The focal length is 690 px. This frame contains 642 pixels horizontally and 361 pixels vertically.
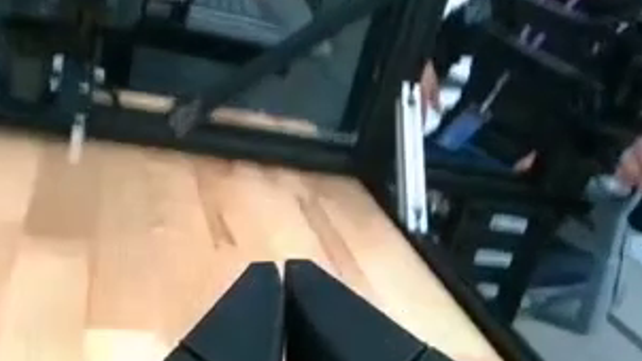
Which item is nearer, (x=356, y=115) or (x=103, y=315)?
(x=103, y=315)

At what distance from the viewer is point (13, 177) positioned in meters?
0.531

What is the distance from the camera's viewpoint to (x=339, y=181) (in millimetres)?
724

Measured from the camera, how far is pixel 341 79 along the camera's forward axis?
0.741 m

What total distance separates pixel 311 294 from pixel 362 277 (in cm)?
45.1

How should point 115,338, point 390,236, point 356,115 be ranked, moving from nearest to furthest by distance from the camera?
point 115,338 < point 390,236 < point 356,115

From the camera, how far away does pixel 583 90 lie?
2.613ft

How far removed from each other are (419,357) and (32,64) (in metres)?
0.610

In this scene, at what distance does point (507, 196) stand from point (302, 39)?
293mm

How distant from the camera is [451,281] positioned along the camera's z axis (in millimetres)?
574

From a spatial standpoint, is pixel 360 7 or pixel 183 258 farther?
pixel 360 7

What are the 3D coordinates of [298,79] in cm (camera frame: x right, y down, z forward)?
(-2.7, -11.1, 76.0)

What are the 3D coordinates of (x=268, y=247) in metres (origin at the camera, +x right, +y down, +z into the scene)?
(-0.043, 0.053, 0.545)

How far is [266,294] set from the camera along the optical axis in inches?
3.55

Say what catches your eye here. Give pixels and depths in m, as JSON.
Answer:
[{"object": "table", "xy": [151, 253], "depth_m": 0.482}]

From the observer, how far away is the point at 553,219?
0.816 metres

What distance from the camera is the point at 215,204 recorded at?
59.1 cm

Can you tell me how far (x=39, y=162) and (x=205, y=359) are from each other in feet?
1.809
